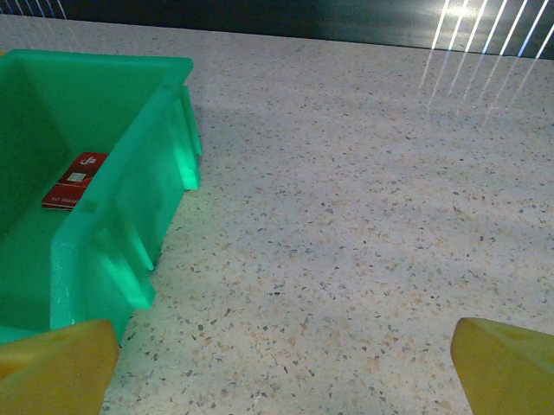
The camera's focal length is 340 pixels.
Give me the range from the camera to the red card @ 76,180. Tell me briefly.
Its depth is about 0.235 m.
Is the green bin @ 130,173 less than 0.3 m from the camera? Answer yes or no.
yes
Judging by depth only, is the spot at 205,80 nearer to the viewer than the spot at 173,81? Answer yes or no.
no
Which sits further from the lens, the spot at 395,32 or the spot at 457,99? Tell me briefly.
My answer is the spot at 395,32.
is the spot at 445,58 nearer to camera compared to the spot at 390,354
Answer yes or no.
no
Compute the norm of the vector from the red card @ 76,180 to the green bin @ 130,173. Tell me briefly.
Approximately 0.122 m.
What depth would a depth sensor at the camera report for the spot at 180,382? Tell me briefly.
It's about 0.154 m away.
